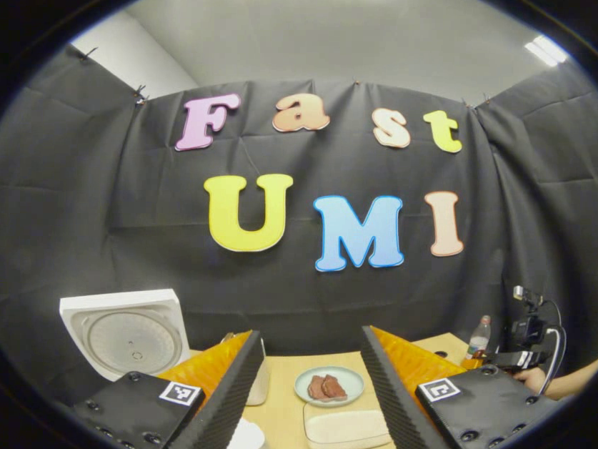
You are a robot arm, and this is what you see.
Tell me the distance from the viewpoint to the point at 329,287. Give it in mm. Roughly is fine.
816 mm

Tell me the distance from the viewpoint to the point at 186,378. Give it in mm. Roughly is fine.
75 mm

Tell me the distance from the viewpoint to the point at 166,122. Give it in mm. Roughly is fine.
892 mm

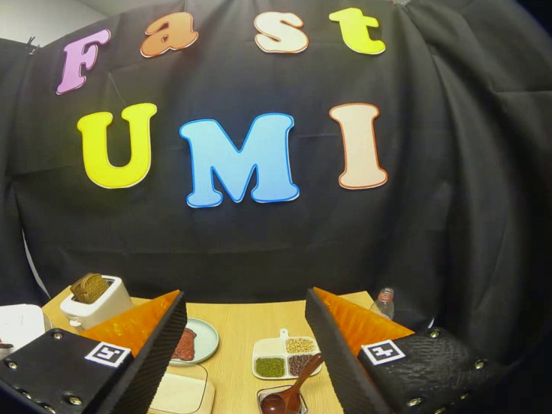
Tell me the distance from the viewpoint to the point at 150,129. Give it in mm. Roughly is fine.
624 mm

Tell me the distance from the viewpoint to the point at 97,270. Give it in mm. Roughly is fine.
661 mm

Tell me the distance from the viewpoint to the point at 116,243. Give it in mm. Roughly is fine.
662 mm

